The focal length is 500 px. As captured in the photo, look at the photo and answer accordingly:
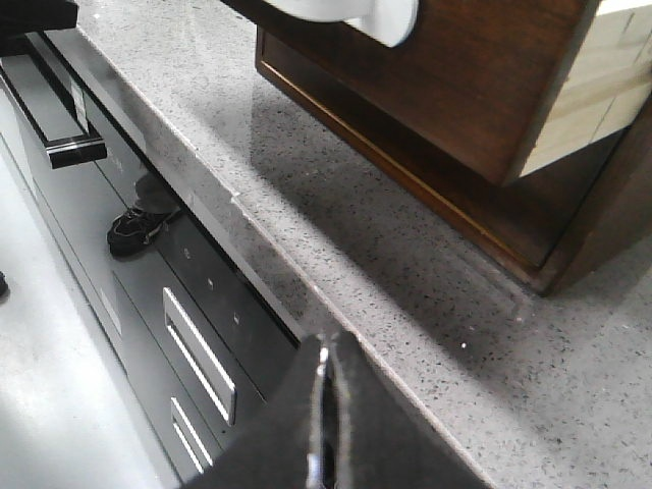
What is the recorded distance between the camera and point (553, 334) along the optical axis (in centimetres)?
28.8

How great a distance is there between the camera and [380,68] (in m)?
0.22

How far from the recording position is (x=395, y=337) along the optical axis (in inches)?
10.55

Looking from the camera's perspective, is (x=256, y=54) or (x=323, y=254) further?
(x=256, y=54)

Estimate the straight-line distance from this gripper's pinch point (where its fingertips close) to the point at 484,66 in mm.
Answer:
120

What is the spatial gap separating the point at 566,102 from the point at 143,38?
45.9cm

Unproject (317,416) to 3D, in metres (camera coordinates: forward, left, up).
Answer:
(0.079, 0.002, -0.029)

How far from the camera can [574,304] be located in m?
0.31

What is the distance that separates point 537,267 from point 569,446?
106mm

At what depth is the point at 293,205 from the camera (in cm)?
34.2

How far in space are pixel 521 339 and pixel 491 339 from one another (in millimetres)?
18

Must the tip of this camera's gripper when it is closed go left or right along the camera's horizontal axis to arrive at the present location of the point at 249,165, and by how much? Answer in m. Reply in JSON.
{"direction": "left", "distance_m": 0.061}

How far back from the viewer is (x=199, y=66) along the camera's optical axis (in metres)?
0.48

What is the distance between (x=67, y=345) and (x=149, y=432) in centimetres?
29.1

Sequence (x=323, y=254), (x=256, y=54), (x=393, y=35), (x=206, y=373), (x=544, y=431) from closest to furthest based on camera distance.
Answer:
(x=393, y=35), (x=544, y=431), (x=323, y=254), (x=256, y=54), (x=206, y=373)

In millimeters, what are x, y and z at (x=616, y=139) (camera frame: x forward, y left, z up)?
(246, -140, 46)

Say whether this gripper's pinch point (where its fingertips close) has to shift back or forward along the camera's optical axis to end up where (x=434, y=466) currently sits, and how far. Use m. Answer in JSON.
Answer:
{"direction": "back", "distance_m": 0.052}

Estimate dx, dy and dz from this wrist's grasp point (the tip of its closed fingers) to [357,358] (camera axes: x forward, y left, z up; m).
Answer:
(-0.019, -0.005, 0.007)

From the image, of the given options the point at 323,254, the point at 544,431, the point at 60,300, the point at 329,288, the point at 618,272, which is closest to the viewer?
the point at 544,431

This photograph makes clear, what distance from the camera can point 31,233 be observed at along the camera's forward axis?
1.36 meters

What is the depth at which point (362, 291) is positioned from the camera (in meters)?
0.29

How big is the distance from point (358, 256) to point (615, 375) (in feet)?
0.51

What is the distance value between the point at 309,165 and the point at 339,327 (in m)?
0.15

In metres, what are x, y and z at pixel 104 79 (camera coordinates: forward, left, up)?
(0.486, 0.218, 0.149)

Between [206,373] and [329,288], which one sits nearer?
[329,288]

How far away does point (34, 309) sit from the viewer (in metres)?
1.18

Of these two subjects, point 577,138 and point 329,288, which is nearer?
point 577,138
